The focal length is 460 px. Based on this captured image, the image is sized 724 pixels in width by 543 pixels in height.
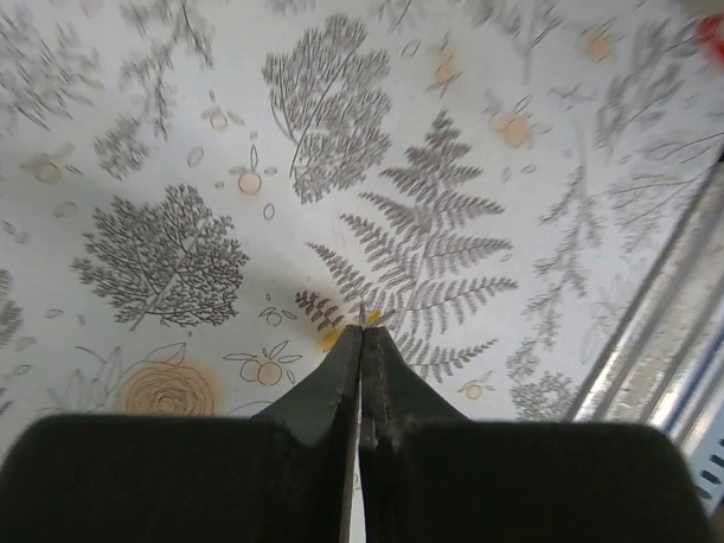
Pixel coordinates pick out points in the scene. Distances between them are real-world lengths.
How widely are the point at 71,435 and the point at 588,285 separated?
242mm

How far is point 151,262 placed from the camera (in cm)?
18.3

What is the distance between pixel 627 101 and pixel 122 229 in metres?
0.237

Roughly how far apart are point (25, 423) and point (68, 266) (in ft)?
0.213

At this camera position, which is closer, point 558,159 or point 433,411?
point 433,411

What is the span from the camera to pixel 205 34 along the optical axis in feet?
0.578

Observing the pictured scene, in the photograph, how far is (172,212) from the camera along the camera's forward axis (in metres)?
0.182

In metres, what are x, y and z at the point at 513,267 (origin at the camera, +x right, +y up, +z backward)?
(0.073, 0.002, -0.221)

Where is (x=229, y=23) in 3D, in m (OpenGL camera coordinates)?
(-0.051, 0.095, -0.177)

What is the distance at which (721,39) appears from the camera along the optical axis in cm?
23.1

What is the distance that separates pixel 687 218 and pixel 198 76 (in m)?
0.251

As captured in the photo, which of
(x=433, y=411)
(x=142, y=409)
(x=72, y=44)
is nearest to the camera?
(x=433, y=411)

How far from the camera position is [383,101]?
7.68 inches

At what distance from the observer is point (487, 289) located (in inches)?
8.62

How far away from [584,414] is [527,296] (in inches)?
3.06

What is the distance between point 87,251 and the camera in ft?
0.580

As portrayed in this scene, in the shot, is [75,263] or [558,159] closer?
[75,263]

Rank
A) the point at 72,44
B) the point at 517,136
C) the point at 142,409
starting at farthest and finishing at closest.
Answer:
the point at 517,136
the point at 142,409
the point at 72,44

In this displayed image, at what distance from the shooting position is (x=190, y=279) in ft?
0.613

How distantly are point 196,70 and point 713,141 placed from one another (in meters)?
0.258

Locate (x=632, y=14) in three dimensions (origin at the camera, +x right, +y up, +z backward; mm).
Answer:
(129, 123, -217)

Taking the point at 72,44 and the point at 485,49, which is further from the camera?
the point at 485,49

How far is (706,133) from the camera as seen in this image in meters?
0.237
